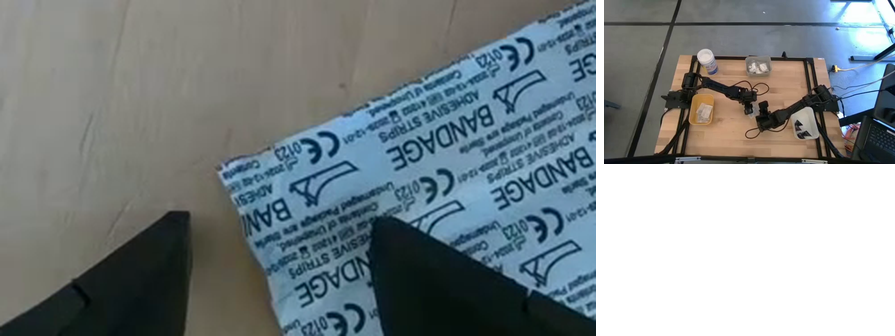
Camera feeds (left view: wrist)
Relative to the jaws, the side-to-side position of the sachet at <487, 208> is 0.04 m to the right.
